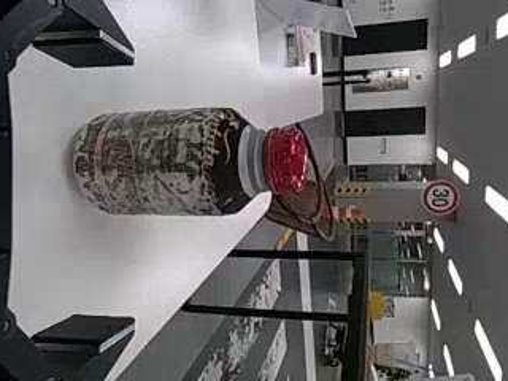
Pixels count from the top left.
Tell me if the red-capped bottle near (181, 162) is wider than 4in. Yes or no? no
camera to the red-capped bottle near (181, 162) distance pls 0.180m
